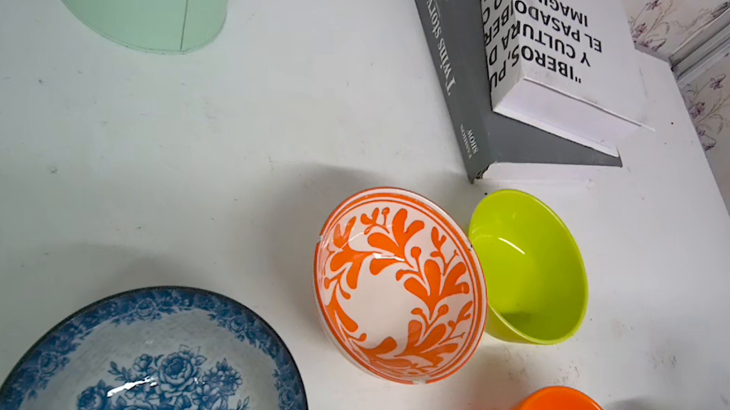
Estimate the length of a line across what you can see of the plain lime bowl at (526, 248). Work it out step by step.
Physical size ≈ 11.1 cm
Opposite edges: (515, 190), (544, 343)
Size in the image = sqrt((544 - 515)^2 + (343 - 190)^2) = 156 px
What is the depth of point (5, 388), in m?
0.17
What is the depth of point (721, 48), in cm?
74.1
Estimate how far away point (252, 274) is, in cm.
29.0
